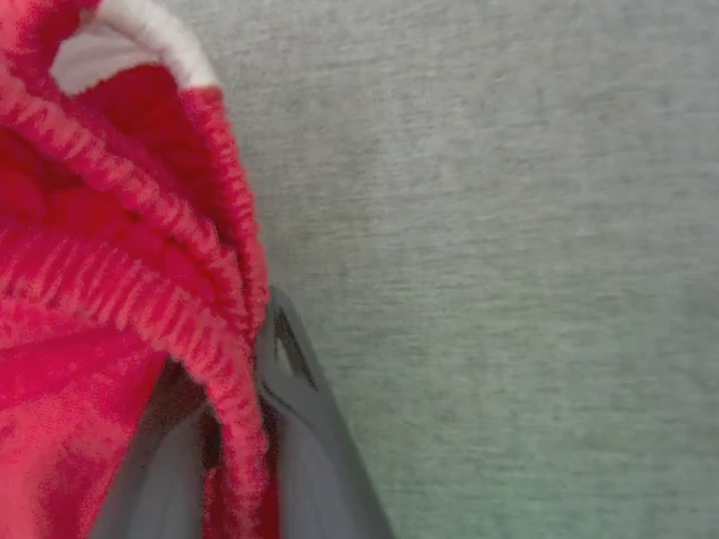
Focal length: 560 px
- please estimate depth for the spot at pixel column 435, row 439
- Approx. 10.9 cm.
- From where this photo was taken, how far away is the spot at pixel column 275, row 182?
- Approx. 12.0 cm.
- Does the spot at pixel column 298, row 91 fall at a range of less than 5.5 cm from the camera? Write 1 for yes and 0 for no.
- 0
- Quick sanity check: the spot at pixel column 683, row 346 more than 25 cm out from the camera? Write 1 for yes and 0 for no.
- 0
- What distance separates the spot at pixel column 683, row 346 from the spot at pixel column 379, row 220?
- Approx. 5.8 cm.
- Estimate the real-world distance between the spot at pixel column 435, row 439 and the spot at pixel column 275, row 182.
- Approx. 6.1 cm.
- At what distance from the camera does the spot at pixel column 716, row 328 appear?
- Approx. 11.0 cm.
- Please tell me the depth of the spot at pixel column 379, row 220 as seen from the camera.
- Approx. 11.7 cm.
